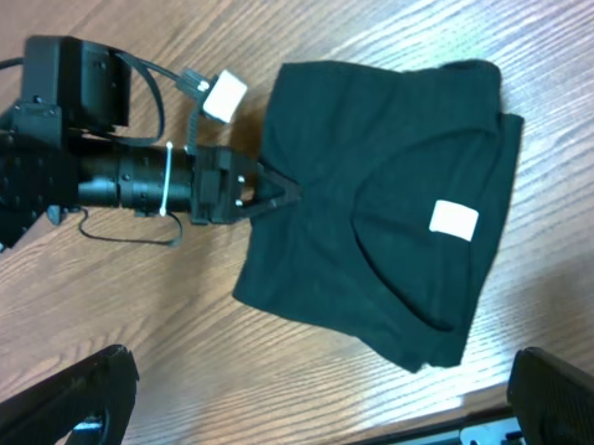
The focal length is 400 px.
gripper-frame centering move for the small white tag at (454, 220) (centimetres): right: 11.2, then down: 7.3
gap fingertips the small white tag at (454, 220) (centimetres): 27.9
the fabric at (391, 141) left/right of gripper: right
